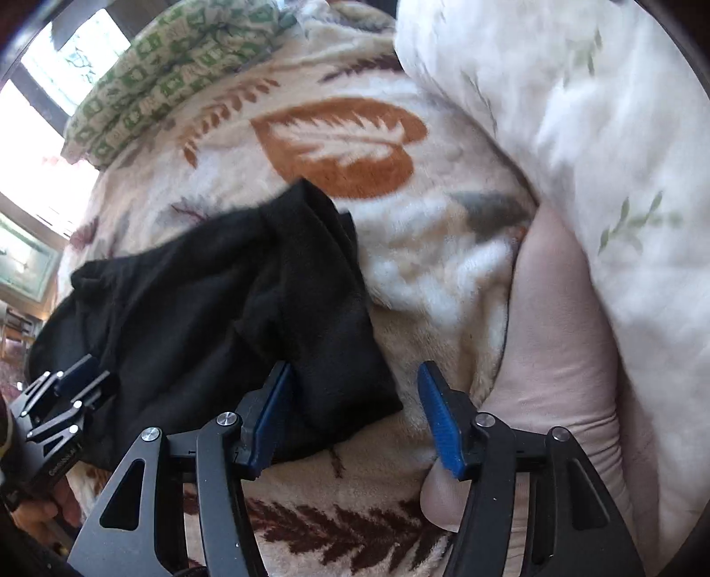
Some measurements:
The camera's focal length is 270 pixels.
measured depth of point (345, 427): 11 centimeters
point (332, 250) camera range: 11 centimeters
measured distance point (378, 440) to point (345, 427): 2 centimeters
